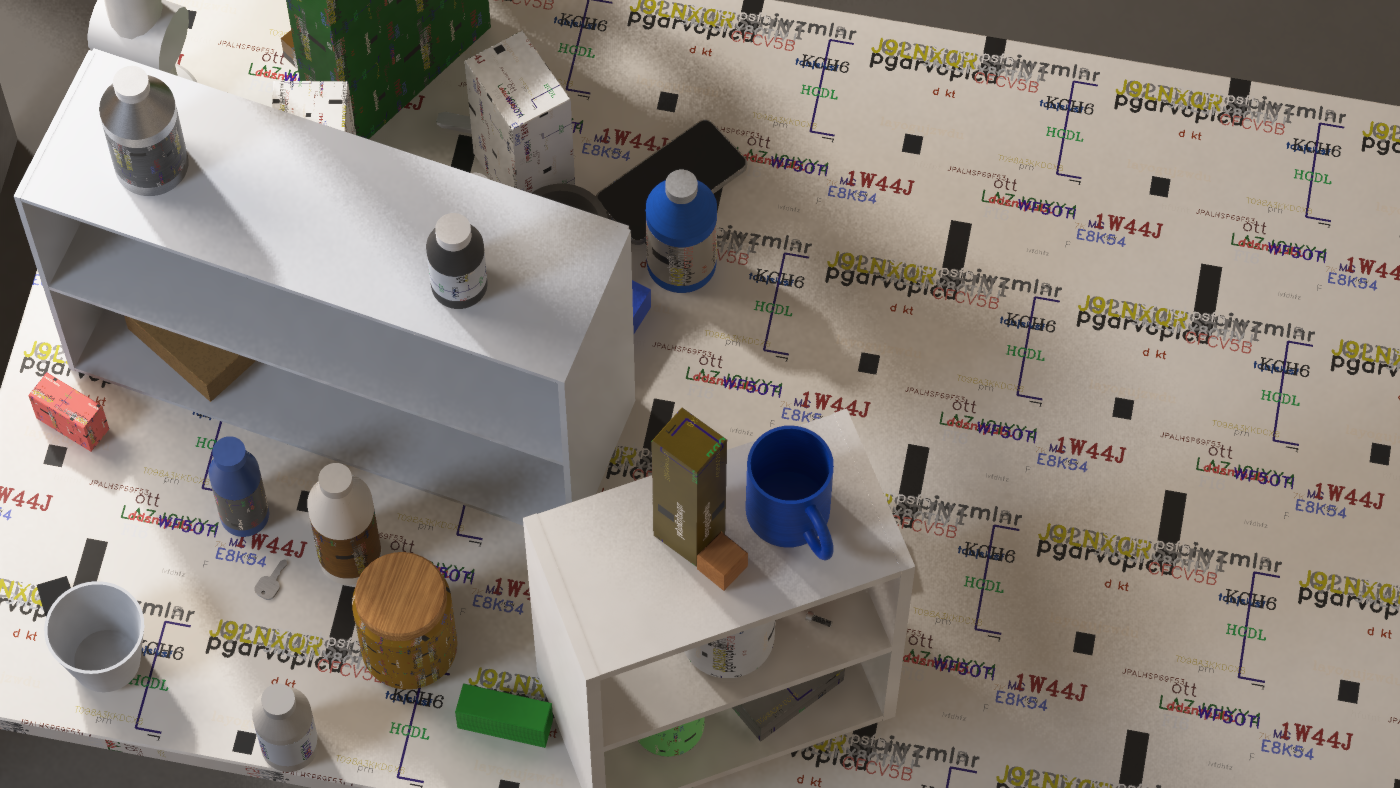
What's the straight distance from the bottle at (681, 233) over to the box at (69, 411)? Tell me briefly. Roughly 2.0 feet.
What's the straight distance from the block at (722, 561) over to the cup at (96, 634)? Tell me briefly. Roughly 2.3 feet.
What's the straight distance from pixel (326, 625) over to pixel (1193, 67)? Tell me briefly. Roughly 4.8 feet.
What's the straight distance from pixel (1283, 80) over to pixel (837, 698)? Tell me briefly. Roughly 4.3 feet.
What's the straight distance from pixel (798, 501) over to pixel (621, 751)? Tell me briefly. Roughly 1.5 feet.
Tell me how far into the scene the box at (69, 411) sits, measured from the camera. Tell me briefly. Depth: 11.9 feet.
